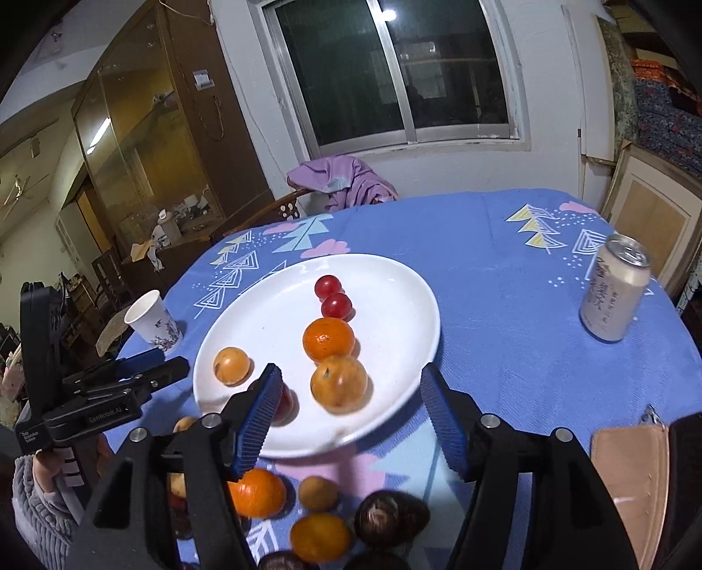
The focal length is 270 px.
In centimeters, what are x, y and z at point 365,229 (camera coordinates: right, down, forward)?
(2.2, -12.0, 45.2)

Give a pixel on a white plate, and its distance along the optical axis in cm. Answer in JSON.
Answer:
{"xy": [395, 307], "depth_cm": 27.8}

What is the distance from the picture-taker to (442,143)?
1083 millimetres

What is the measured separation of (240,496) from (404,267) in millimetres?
262

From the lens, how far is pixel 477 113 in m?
0.982

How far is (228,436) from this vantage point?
0.070 meters

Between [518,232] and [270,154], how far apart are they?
133.5 centimetres

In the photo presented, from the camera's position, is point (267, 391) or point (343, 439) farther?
point (343, 439)

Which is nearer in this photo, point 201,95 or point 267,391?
point 267,391

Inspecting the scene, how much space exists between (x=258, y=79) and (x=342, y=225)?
1.191 m

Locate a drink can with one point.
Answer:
(614, 292)

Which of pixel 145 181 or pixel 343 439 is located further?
pixel 145 181

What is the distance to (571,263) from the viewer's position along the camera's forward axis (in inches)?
10.35

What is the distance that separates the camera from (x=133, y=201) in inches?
47.63

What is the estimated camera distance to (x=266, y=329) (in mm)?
314

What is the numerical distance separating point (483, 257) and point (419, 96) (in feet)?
3.789

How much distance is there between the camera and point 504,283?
0.277 m

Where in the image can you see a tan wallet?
(630,482)

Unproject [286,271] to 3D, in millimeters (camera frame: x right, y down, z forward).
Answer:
(-88, -37, 353)

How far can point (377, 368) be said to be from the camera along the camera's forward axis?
9.16 inches
